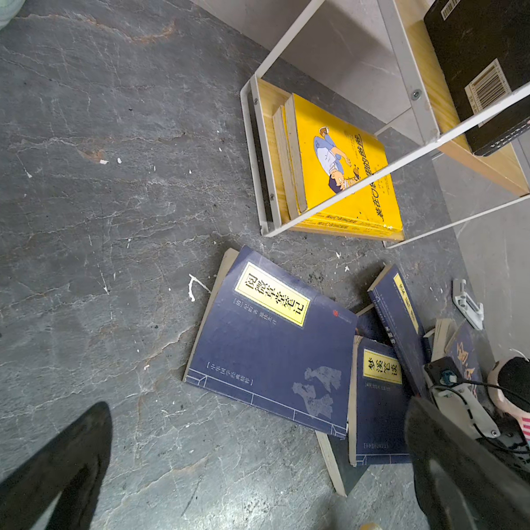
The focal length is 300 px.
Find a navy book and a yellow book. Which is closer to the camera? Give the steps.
Navy book: at (271, 356), depth: about 30.2 cm
Yellow book: at (336, 155), depth: about 40.4 cm
Comparison: 30.2 < 40.4
Closer to the camera: navy book
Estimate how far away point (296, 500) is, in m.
0.294
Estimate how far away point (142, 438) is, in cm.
23.2
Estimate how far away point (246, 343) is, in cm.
29.2
